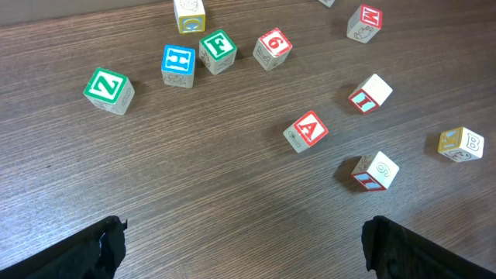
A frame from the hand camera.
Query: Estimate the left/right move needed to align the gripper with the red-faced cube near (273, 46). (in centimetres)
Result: Right: 2.6 centimeters
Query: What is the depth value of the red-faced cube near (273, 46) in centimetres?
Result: 27.2 centimeters
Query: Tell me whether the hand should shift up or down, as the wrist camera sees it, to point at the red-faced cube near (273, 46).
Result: Up
